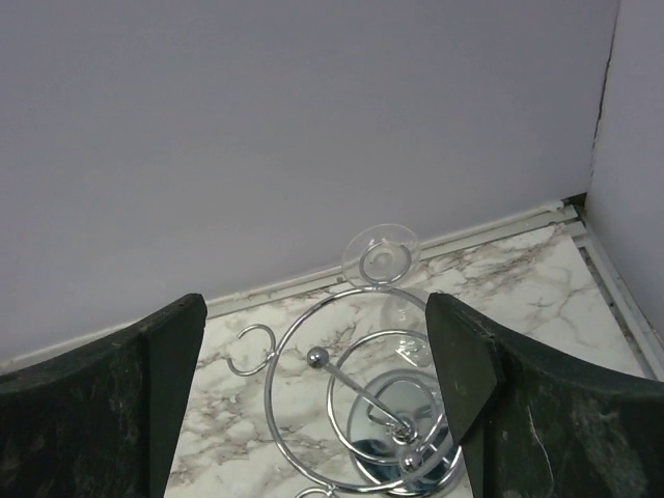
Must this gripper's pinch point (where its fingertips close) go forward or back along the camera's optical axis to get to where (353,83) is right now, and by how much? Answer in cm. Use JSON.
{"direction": "forward", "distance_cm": 26.1}

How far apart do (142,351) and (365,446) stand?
1.448 feet

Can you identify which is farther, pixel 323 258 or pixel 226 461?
pixel 323 258

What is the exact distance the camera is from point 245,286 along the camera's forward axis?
2.302ft

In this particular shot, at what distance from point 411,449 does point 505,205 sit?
1.153 feet

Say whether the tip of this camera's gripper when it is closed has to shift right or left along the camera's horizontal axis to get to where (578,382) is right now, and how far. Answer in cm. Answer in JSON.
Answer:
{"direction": "right", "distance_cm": 4.7}

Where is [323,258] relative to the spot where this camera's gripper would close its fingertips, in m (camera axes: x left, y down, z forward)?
(0.010, -0.006, 0.502)

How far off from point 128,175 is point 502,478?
1.657 ft

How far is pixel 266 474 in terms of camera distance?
0.521 m

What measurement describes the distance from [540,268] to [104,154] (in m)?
0.550

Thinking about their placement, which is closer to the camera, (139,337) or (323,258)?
(139,337)

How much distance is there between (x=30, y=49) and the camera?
357mm

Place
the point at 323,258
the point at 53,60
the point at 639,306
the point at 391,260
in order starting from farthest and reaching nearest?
the point at 323,258, the point at 639,306, the point at 53,60, the point at 391,260

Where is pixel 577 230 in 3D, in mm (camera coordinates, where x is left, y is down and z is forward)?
(-332, -27, 552)

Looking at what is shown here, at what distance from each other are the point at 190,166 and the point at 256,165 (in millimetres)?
77

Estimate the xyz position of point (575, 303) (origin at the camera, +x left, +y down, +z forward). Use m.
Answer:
(-0.295, 0.064, 0.495)

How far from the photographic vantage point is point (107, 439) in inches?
3.26

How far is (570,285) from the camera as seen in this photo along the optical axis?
50.7 centimetres

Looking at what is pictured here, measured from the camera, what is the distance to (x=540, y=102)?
17.53 inches

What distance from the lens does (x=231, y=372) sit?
2.038ft

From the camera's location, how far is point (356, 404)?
20.13 inches

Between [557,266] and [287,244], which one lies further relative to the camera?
[287,244]

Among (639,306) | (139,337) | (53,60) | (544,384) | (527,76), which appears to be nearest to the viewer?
(544,384)

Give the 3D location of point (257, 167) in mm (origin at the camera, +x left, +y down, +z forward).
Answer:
(91, -100, 489)

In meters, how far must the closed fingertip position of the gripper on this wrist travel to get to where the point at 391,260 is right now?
0.202

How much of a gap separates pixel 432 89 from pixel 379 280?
0.220 metres

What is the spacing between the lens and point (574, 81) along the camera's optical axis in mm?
427
